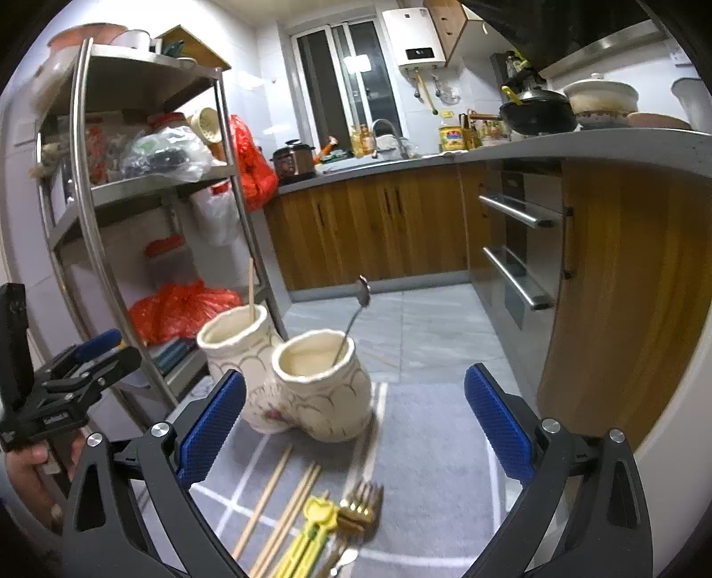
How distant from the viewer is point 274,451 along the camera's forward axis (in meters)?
0.26

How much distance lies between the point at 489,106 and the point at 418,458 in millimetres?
1988

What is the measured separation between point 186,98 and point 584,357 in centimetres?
139.6

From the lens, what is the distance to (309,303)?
6.119ft

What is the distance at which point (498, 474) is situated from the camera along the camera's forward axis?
0.18 metres

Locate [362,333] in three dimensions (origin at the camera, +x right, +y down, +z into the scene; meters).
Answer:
(0.029, 0.203, 1.392)

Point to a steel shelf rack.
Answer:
(89, 214)

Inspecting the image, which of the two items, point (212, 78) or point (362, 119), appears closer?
point (212, 78)

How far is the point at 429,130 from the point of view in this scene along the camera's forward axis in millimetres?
1708

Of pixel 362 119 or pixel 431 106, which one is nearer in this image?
pixel 431 106

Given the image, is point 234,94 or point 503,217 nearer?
point 503,217

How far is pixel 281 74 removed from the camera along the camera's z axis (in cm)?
154.6

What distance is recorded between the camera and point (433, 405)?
0.28 metres

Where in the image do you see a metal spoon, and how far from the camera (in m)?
(363, 294), 0.251 m

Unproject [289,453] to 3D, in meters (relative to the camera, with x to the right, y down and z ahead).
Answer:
(-0.072, 0.171, 0.252)

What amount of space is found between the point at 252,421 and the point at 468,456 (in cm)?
22.7

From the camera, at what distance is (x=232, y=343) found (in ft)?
0.75

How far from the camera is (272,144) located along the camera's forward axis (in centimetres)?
176.7

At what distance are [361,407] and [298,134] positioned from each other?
2.04 metres
